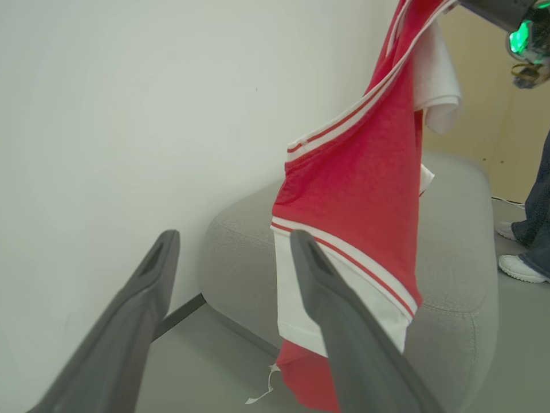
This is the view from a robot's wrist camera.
[INFO] pixel (501,121) depth estimate: 1.594 m
[INFO] pixel (433,206) depth estimate: 0.659 m
[INFO] pixel (236,28) depth estimate: 0.622 m
